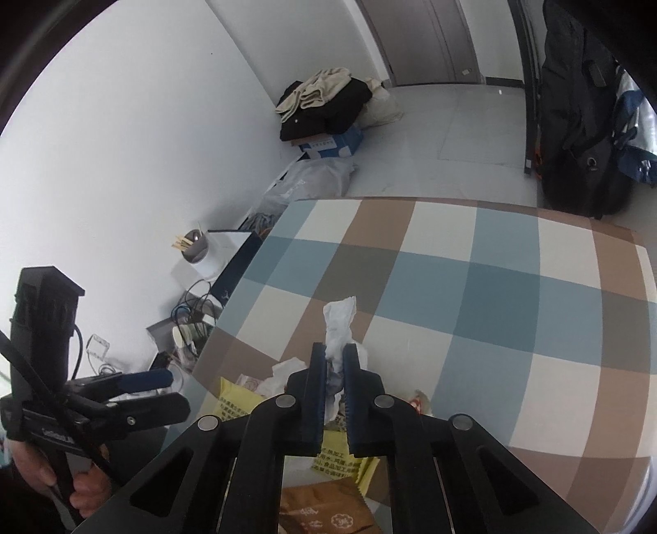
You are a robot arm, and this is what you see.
Distance, pixel (415, 285) to the white tissue at (338, 324), in meters? Roughly is fine. Return JSON. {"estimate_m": 0.09}
Given 0.32 m, is the white tissue at (338, 324) nearer the camera than that? Return JSON. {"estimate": true}
Pixel (471, 385) — depth, in meters? Roughly is fine. Return JSON. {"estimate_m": 0.14}
How far do you reckon pixel (425, 171) is from pixel (443, 176), in meters? Roughly is fine. Return JSON. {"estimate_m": 0.09}
how far is pixel (529, 365) from pixel (471, 385) in real life
[meters] Roughly is fine. Return JSON. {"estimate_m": 0.04}
Is it more than 0.3 m from the camera to pixel (215, 285)? Return JSON. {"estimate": true}
I need to know if pixel (388, 187) is closer than 0.6 m to the camera. Return JSON. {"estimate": false}
What's the camera's distance to pixel (529, 365), in meters? Roughly is fine. Return JSON. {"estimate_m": 0.13}
